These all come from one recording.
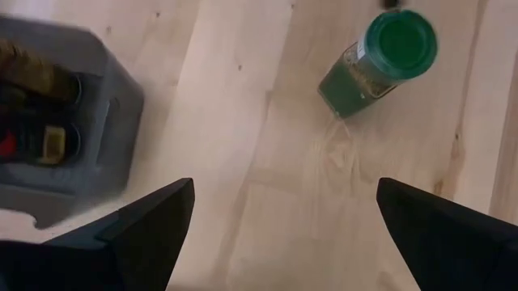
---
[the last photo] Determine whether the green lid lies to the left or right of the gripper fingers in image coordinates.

right

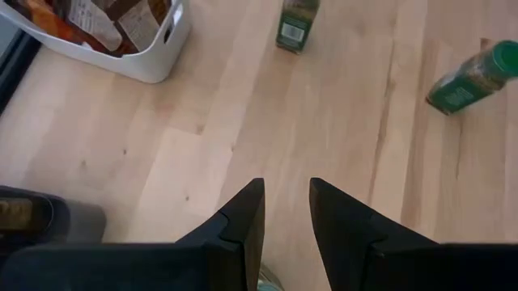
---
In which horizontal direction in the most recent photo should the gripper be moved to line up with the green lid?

right

